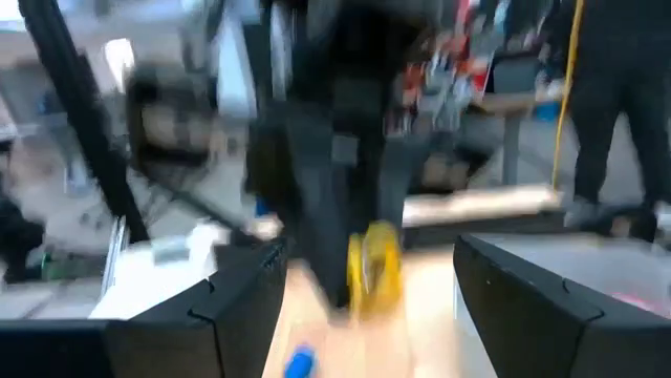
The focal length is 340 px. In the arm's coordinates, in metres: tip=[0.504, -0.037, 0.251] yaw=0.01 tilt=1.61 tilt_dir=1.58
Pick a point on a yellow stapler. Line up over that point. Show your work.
Yellow stapler: at (374, 270)
Where the gripper would land: (369, 249)
Gap right in the image ≈ 0.001 m
Gap up in the image ≈ -0.008 m
Image right, in the arm's axes = (cos(yaw), sin(yaw)) = (cos(0.01), sin(0.01)) = (1.000, 0.010)
Image up, in the arm's axes = (-sin(yaw), cos(yaw)) = (-0.010, 1.000)
Move = gap right × image right + gap up × image up = 0.001 × (1.000, 0.010) + (-0.008) × (-0.010, 1.000) = (0.001, -0.008) m
New position = tip + move = (0.504, -0.037) + (0.001, -0.008) = (0.505, -0.045) m
Distance to move = √(0.001² + (-0.008)²) = 0.008 m
Lined up to begin with (within 0.02 m)? 0.008 < 0.02, so yes
